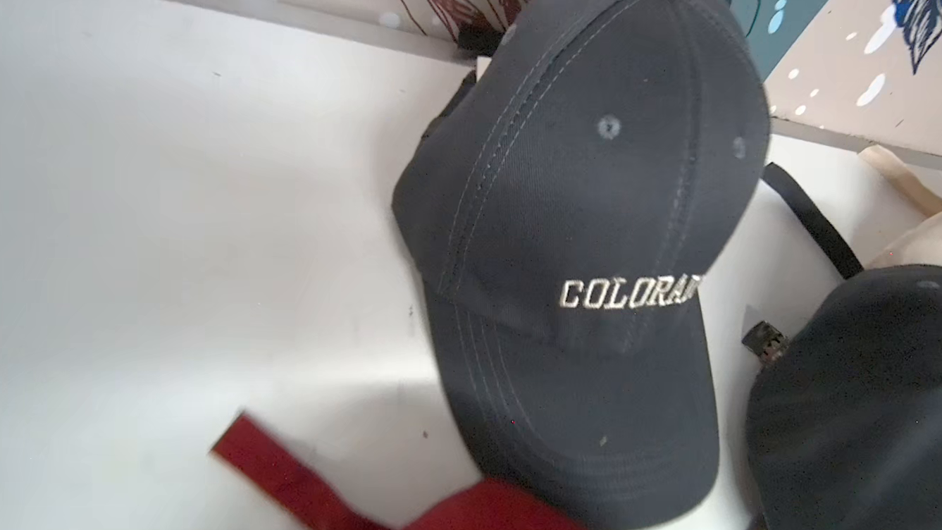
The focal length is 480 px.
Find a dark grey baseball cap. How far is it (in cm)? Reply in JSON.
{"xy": [574, 189], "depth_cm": 17.7}
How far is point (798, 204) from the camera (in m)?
0.352
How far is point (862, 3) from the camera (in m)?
0.345
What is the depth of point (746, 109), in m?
0.193
